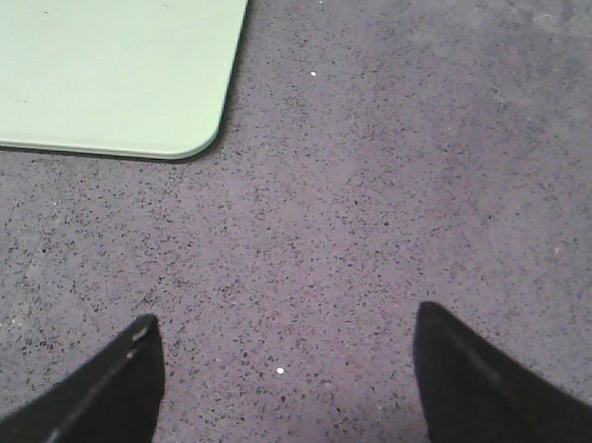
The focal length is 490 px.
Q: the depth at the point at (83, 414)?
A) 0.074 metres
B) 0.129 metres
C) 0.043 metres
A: A
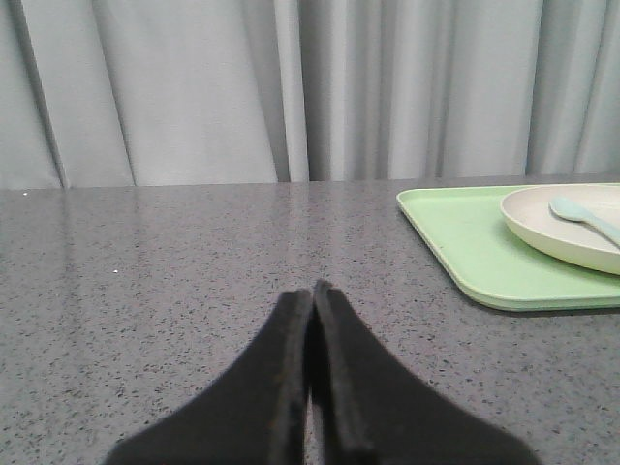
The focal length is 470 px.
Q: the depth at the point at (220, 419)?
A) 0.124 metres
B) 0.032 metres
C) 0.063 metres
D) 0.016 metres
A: C
